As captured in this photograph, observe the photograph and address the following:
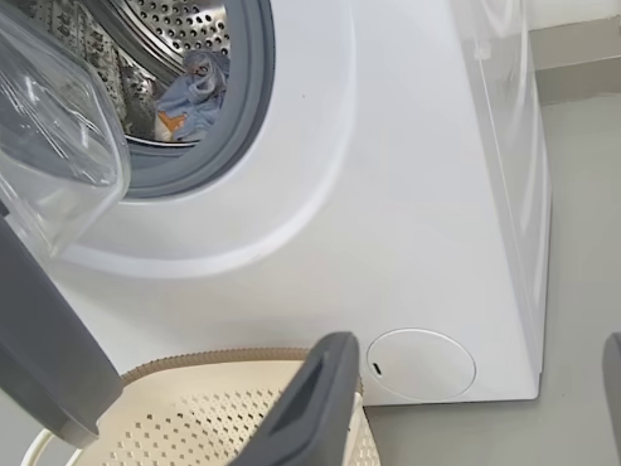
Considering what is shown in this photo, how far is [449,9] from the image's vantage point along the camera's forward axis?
368mm

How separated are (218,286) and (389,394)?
0.20 m

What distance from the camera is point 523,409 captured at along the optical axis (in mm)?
569

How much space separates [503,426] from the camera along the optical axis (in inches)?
22.20

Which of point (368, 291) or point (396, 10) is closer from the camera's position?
point (396, 10)

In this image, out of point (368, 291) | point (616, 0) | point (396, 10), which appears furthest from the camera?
point (616, 0)

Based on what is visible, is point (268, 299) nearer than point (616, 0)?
Yes

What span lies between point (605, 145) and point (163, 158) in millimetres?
697

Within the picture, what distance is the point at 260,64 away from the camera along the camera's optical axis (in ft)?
1.49

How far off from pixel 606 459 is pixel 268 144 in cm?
38.7

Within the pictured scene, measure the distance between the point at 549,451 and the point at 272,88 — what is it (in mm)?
386

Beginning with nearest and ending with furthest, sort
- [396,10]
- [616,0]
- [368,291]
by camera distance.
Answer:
1. [396,10]
2. [368,291]
3. [616,0]

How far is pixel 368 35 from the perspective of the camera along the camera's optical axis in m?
0.40

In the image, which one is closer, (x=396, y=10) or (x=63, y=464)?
(x=396, y=10)

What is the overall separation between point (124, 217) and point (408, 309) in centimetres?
26.1

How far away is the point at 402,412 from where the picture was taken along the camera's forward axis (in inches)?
24.78

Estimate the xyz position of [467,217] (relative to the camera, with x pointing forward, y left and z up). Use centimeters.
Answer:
(45.1, -11.6, 1.2)

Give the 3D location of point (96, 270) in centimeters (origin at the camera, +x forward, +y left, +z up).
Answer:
(62.1, 18.9, -3.4)

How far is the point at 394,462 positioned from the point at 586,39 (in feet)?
2.92

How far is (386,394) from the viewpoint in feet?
2.02

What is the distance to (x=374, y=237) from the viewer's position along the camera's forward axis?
494 mm

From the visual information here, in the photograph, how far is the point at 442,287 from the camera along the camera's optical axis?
503mm

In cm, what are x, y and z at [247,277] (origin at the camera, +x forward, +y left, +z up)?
(56.9, 5.3, -3.9)
